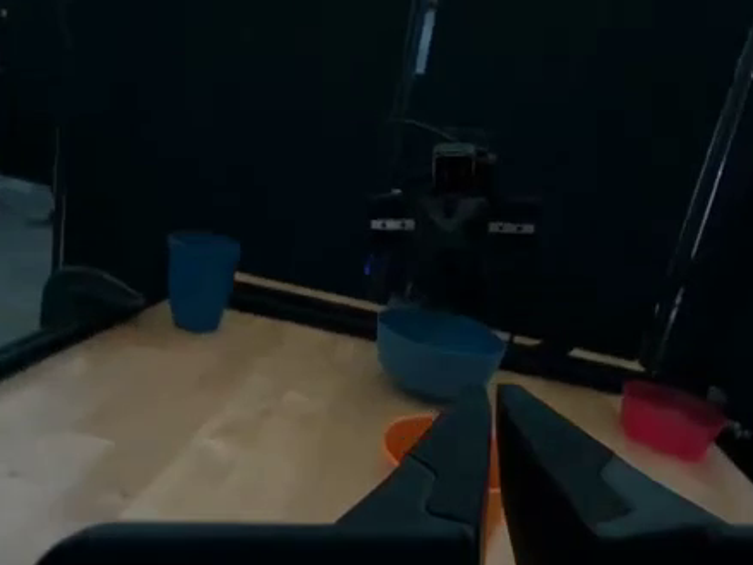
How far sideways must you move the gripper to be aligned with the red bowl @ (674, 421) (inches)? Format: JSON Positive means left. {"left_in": -7.6}
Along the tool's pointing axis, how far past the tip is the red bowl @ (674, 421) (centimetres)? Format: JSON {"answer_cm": 31.7}
